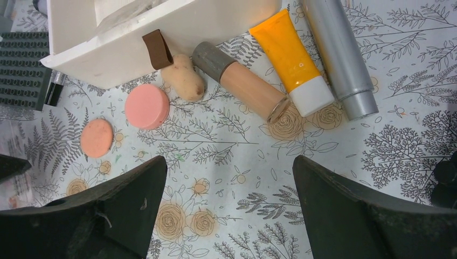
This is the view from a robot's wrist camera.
> Figure out the distance from the fingertips to the beige sponge near column 183, row 78. Report lengths in inches.
5.3
> Need the left-right offset of the beige bottle near column 245, row 89 wrt the fingertips. Report lengths in inches. Positive means left.
-0.6
> Sighting down the gripper, is the orange tube near column 290, row 53 within 1in of that line? (Y/N)
N.
> Is the silver tube near column 339, row 53 rightward of where the gripper currently is? (Y/N)
Y.
> how much further does the gripper need to advance to be level with the orange tube near column 290, row 53
Report lengths in inches.
5.0
